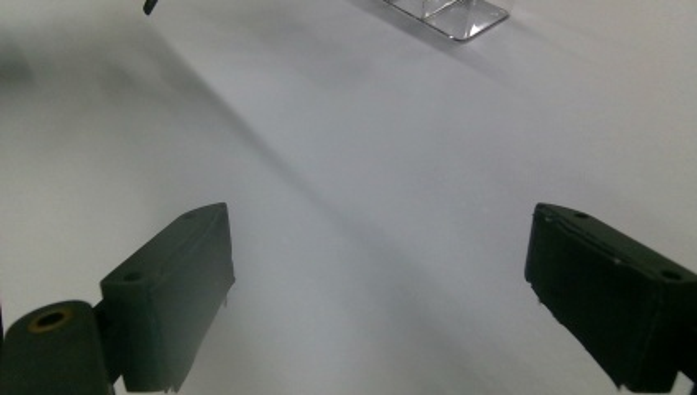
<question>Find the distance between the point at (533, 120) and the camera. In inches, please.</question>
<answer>8.5 inches, roughly.</answer>
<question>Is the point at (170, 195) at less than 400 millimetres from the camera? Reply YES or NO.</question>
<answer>YES</answer>
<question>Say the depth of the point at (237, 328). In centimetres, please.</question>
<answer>About 16.4 centimetres.</answer>
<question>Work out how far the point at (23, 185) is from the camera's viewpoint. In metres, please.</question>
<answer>Maybe 0.229 metres.</answer>
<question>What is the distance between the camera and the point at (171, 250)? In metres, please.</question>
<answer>Depth: 0.071 metres.</answer>
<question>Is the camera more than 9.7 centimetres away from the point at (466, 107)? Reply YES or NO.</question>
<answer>YES</answer>
